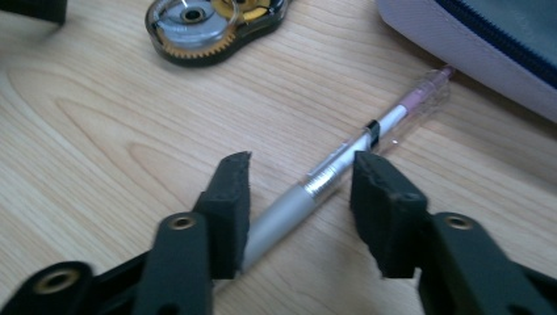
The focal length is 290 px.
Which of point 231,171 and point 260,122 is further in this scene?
point 260,122

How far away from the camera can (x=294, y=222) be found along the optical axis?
101 millimetres

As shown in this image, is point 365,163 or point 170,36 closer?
point 365,163

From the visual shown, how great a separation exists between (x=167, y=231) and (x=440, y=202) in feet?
0.320

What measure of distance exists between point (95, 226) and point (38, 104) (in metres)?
0.075

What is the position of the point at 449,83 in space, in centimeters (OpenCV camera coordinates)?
(8.2, -3.6, 13.4)

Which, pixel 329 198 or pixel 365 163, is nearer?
pixel 365 163

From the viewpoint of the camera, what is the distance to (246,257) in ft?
0.310

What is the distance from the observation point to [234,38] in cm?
14.4

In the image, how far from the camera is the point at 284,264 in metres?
0.099

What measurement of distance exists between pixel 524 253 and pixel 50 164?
18.7 cm

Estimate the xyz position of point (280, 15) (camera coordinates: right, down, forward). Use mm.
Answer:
(2, -77, 152)

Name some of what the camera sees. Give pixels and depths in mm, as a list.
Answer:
- dispenser [212,21]: 141 mm

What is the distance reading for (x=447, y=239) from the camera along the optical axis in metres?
0.061

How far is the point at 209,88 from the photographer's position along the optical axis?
13.8cm

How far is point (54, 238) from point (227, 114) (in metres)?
0.082

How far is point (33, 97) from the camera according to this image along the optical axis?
138mm

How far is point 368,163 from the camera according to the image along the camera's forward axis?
0.084 m
